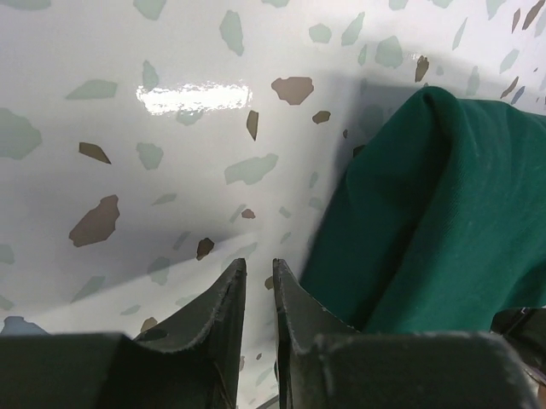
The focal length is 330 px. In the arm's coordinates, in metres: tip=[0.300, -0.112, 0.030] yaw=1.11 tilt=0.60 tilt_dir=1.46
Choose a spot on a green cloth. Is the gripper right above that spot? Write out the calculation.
Green cloth: at (431, 240)
Where the gripper would land: (239, 236)
Offset right in the picture: about 0.050 m
Offset up in the picture: about 0.023 m
Picture right, in the arm's axes = (cos(yaw), sin(yaw)) = (cos(1.11), sin(1.11)) = (0.445, 0.896)
Picture up, in the arm's axes = (-sin(yaw), cos(yaw)) = (-0.896, 0.445)
Move = offset right * picture right + offset up * picture up = 0.050 * (0.445, 0.896) + 0.023 * (-0.896, 0.445) = (0.002, 0.055) m
New position = tip + move = (0.300, -0.112) + (0.002, 0.055) = (0.302, -0.057) m
Distance to move = sqrt(0.002^2 + 0.055^2) = 0.055 m
Lined up (within 0.02 m)? 0.055 >= 0.02, so no
